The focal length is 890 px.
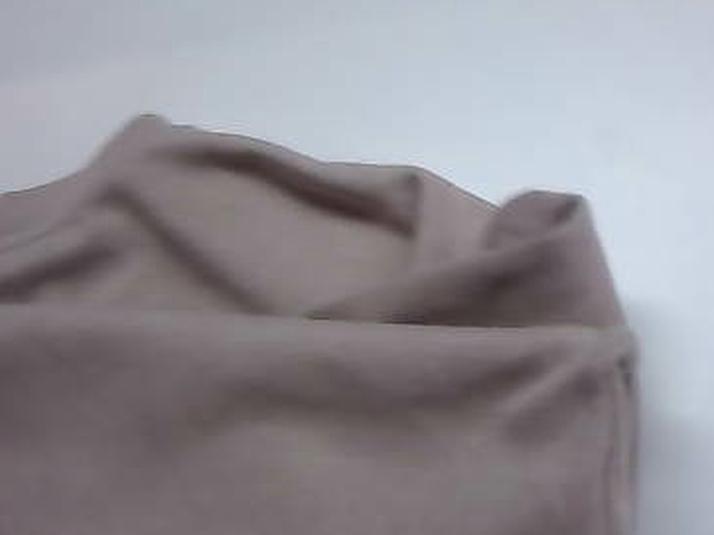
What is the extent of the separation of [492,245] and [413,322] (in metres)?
0.031

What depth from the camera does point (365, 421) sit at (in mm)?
220

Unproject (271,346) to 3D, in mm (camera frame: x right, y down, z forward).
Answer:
(-22, 21, 237)

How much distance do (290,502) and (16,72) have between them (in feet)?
0.841

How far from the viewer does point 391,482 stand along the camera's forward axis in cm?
21.1

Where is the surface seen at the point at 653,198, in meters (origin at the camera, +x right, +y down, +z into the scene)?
(0.081, -0.019, 0.241)

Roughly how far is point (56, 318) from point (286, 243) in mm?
75

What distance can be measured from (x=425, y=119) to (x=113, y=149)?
12.0cm

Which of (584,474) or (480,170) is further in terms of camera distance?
(480,170)

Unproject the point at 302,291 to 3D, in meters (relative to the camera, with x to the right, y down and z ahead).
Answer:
(-0.017, 0.007, 0.277)

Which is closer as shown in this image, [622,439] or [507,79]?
[622,439]

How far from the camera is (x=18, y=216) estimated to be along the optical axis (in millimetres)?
355

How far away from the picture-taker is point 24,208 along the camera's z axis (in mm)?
356

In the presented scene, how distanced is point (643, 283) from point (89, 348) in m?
0.163

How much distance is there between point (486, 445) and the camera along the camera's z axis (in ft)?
0.653

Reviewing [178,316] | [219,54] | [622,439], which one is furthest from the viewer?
[219,54]

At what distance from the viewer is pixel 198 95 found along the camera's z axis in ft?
1.105

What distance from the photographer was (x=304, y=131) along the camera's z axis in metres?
0.306

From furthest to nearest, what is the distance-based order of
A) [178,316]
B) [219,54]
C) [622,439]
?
[219,54]
[178,316]
[622,439]

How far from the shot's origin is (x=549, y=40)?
0.898ft

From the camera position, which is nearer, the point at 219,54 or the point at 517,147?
the point at 517,147

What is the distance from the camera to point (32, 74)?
0.388m

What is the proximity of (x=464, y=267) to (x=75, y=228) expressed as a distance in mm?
172
